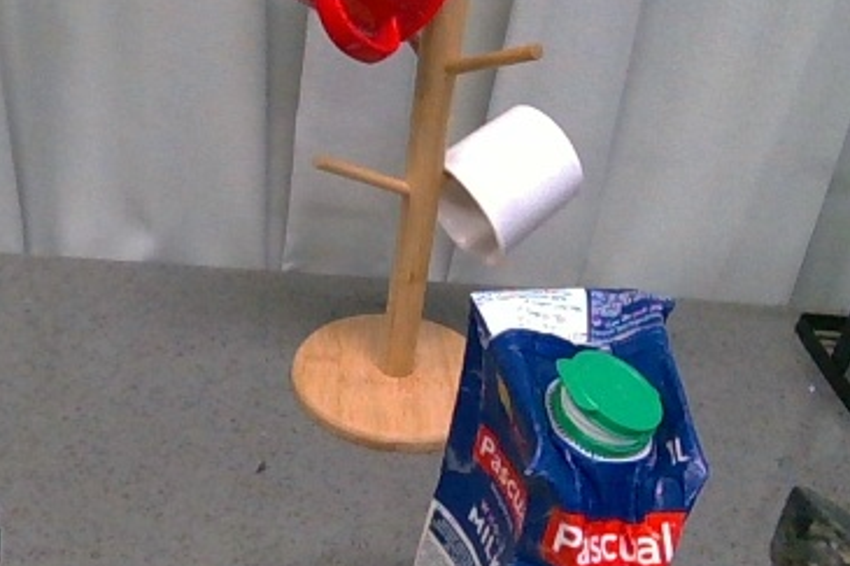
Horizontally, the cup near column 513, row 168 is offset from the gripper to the right.
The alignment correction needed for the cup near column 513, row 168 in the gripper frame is 0.11m to the right and 0.10m down.
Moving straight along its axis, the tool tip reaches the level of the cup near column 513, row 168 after 0.41m.
